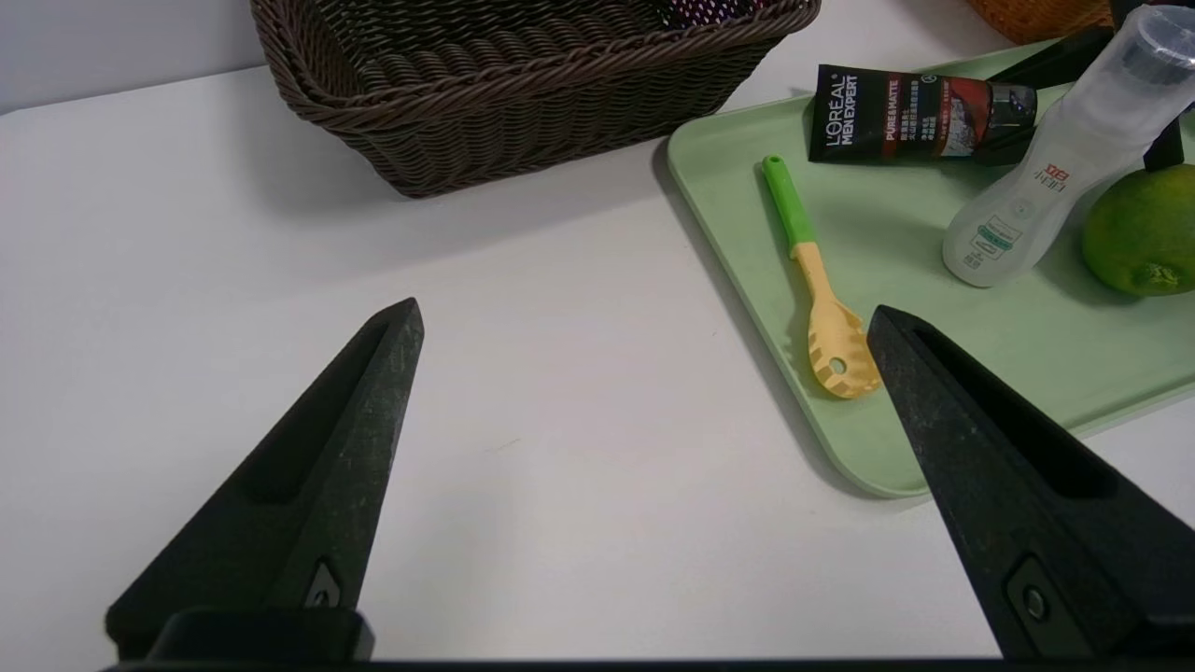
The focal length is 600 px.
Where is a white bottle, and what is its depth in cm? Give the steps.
Position in the image: (1131, 94)
Opposite edges: (1043, 115), (1113, 175)
Size in the image = √((1113 − 1043)² + (175 − 115)²) = 92 px
True size ≈ 4.1 cm
Distance = focal length × true size ÷ size in the image = 600 × 4.1 ÷ 92 = 26.7 cm
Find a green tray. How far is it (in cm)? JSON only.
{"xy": [1085, 346], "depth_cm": 33.6}
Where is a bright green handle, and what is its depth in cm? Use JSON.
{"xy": [798, 227], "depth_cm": 35.5}
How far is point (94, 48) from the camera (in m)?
0.397
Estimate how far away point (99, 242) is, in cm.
35.8
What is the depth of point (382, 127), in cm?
28.4
